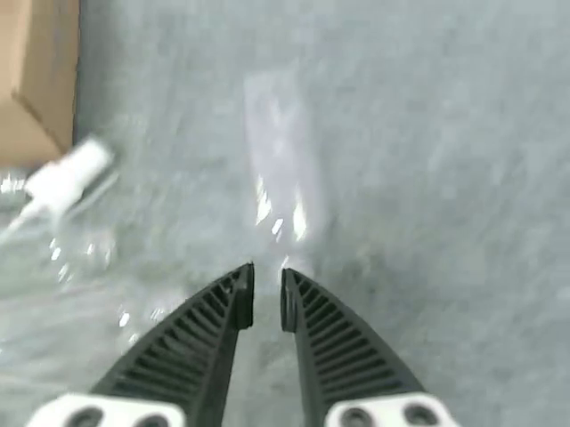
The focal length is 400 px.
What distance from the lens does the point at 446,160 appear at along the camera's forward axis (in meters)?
0.253

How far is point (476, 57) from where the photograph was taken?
0.296 metres

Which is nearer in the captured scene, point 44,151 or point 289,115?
point 44,151

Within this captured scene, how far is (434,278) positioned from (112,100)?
22.8 centimetres

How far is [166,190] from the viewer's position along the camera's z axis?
23.5 centimetres

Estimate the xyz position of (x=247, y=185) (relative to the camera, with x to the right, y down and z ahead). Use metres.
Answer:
(-0.028, -0.017, 0.239)

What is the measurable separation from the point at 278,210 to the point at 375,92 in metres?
0.114

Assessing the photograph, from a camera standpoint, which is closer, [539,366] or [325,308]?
[325,308]

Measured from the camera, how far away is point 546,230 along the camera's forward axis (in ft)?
0.771

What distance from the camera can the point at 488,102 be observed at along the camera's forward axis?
0.277 m

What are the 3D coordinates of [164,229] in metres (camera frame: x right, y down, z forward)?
(-0.072, 0.008, 0.224)

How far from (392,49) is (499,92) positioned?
0.081 meters

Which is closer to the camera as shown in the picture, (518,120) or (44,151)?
(44,151)

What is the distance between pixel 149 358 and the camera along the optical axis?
0.294ft

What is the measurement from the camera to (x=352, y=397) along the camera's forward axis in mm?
83

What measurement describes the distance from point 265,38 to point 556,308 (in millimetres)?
253

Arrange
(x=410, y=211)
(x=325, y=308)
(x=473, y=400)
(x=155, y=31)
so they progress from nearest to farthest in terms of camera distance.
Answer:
(x=325, y=308) < (x=473, y=400) < (x=410, y=211) < (x=155, y=31)

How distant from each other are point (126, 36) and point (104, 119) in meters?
0.076

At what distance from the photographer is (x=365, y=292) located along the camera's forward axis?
21.2cm

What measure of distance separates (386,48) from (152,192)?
0.195 meters

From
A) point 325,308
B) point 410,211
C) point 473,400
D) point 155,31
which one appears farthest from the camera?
point 155,31

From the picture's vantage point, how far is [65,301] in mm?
203

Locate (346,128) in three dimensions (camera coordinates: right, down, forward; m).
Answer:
(0.035, -0.056, 0.261)
